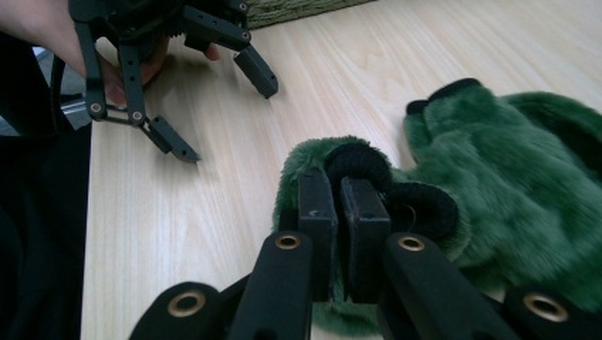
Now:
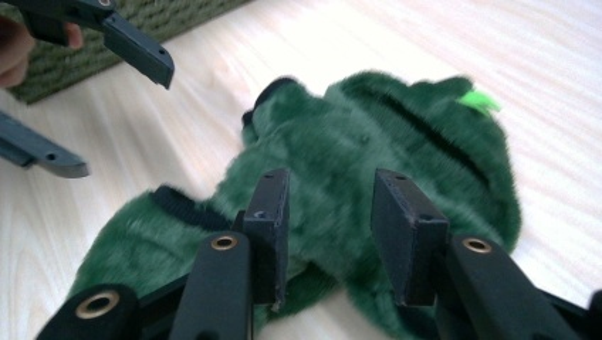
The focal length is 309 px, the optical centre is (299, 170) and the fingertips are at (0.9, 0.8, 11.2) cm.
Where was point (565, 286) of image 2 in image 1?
out of view
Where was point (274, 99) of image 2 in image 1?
[460, 97]
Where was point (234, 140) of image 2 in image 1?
[386, 126]
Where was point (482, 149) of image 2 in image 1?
out of view
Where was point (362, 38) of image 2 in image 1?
[527, 58]
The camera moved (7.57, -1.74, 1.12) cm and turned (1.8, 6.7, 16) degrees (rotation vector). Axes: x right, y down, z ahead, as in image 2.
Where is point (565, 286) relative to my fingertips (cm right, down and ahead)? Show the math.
In image 1: out of view, so can't triangulate
Estimated depth ≈ 15.7 cm
Right of the camera = (x - centre x) * depth / focal length = (565 - 299) * 15.7 / 309 = 13.5 cm
Down from the camera = (y - centre y) * depth / focal length = (286 - 170) * 15.7 / 309 = 5.9 cm
Offset = (right, down, depth) - fingertips = (13.5, 5.9, 15.7) - (0.9, 0.8, 11.2) = (12.6, 5.1, 4.5) cm
Would closing now pinch that exact spot? no
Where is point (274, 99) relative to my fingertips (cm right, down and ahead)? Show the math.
In image 1: (460, 97)
Lens distortion: small
With the camera's turn undone = (460, 97) rotated by (-1.8, -6.7, -16) degrees = (393, 76)
Disparity in x = 393 - 274 = 119 px
Pixels from centre = 393 - 299 = 94 px
Depth = (focal length * move right - pixels from centre * move ahead) / disparity = (309 * 7.57 - 94 * 1.12) / 119 = (2339.13 - 105.28) / 119 = 2233.85 / 119 = 18.8 cm
Right of the camera = (x - centre x) * depth / focal length = (274 - 299) * 18.8 / 309 = -1.5 cm
Down from the camera = (y - centre y) * depth / focal length = (99 - 170) * 18.8 / 309 = -4.3 cm
Offset = (right, down, depth) - fingertips = (-1.5, -4.3, 18.8) - (0.9, 0.8, 11.2) = (-2.4, -5.1, 7.6) cm
Would closing now pinch that exact spot? no
